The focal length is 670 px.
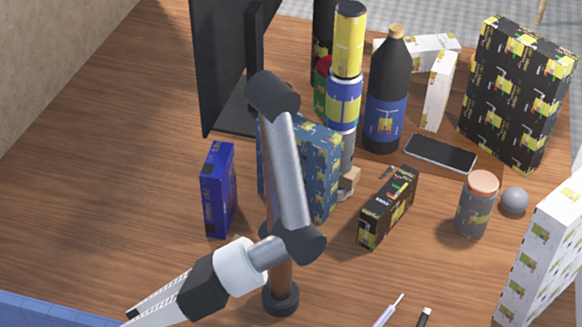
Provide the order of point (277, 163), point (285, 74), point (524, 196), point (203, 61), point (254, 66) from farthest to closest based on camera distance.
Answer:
point (285, 74) > point (254, 66) > point (524, 196) > point (203, 61) > point (277, 163)

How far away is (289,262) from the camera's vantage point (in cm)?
111.9

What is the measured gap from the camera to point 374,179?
1457 millimetres

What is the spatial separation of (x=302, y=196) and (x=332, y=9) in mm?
744

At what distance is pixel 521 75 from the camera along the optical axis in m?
1.346

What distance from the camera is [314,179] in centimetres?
128.2

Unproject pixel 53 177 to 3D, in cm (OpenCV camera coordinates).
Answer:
(-51.1, 3.1, 144.8)

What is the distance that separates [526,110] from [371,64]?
1.110 ft

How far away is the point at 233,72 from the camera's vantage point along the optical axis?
1.435 metres

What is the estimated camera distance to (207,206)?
1.269 metres

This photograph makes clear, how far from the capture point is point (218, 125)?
1.563 m

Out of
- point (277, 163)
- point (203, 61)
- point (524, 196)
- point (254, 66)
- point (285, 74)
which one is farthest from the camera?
point (285, 74)

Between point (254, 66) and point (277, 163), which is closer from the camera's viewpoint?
point (277, 163)

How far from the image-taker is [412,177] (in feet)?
4.351

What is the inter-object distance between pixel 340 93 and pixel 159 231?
46.1 cm

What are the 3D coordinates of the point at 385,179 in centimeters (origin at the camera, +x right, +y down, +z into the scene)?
(20.7, 3.5, 145.7)

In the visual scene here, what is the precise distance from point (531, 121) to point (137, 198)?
2.755 feet

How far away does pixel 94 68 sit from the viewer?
5.676ft

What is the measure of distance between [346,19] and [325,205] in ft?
1.290

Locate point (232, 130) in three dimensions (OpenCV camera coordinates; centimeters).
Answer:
(-13.6, -7.6, 155.0)

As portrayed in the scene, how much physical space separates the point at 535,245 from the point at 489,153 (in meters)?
0.509

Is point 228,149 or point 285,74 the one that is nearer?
point 228,149
